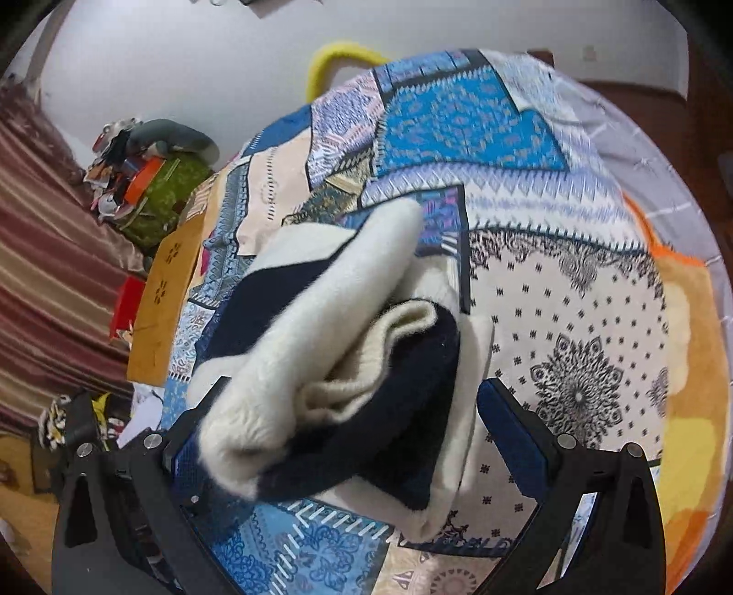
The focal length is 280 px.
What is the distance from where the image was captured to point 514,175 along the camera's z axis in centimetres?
26.2

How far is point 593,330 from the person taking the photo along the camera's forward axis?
18.1 cm

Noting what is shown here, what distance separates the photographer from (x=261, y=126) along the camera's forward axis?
123.0 centimetres

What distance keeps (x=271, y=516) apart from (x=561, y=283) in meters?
0.310

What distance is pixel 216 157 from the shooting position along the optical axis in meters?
1.381

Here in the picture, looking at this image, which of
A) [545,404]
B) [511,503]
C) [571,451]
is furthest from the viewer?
[545,404]

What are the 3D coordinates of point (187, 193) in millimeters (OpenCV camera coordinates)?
(-936, -613, 1260)

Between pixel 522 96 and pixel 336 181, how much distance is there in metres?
0.332

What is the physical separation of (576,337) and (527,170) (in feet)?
0.658

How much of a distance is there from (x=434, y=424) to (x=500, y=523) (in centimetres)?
9.1

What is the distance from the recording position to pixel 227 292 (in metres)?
0.472

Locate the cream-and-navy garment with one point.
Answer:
[347,347]

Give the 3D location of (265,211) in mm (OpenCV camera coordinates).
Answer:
(-190, -192, 534)

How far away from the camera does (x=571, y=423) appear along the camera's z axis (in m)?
0.157

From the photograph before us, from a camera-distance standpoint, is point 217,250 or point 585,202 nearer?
point 585,202

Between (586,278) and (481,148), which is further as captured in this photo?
(481,148)

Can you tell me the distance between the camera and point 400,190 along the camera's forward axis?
0.295m

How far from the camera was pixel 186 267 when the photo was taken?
2.141ft
